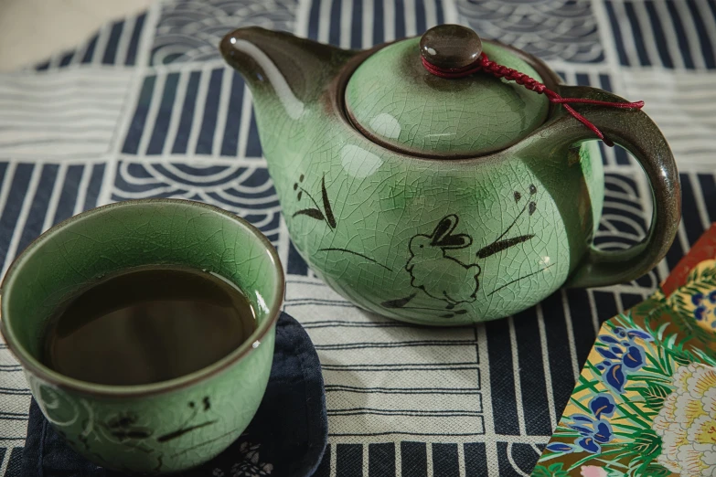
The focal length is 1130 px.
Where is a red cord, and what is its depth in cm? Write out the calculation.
Pixel: (530, 86)
Opposite edges: (422, 58), (640, 108)
Span in pixels = sqrt((640 - 422)^2 + (108 - 58)^2) = 224 px
True span: about 7.7 cm
Depth = focal length * true span / span in pixels = 1130 * 7.7 / 224 = 38.8 cm
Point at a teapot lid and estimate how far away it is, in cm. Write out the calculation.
Pixel: (440, 100)
Opposite edges: (347, 90), (548, 103)
Span in pixels = sqrt((548 - 347)^2 + (103 - 90)^2) = 201 px
True span: about 6.9 cm
Depth = focal length * true span / span in pixels = 1130 * 6.9 / 201 = 38.8 cm
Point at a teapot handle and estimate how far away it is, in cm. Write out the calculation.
Pixel: (658, 179)
Opposite edges: (618, 97), (636, 276)
Span in pixels = sqrt((636 - 618)^2 + (276 - 97)^2) = 180 px
True span: about 6.0 cm
Depth = focal length * true span / span in pixels = 1130 * 6.0 / 180 = 37.7 cm
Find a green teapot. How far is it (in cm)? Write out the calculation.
Pixel: (446, 171)
Opposite edges: (256, 116), (673, 237)
Span in pixels = sqrt((673 - 256)^2 + (237 - 116)^2) = 434 px
True span: about 14.8 cm
Depth = focal length * true span / span in pixels = 1130 * 14.8 / 434 = 38.5 cm
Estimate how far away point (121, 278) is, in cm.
38.3
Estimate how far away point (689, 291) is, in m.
0.439
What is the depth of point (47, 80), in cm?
55.7
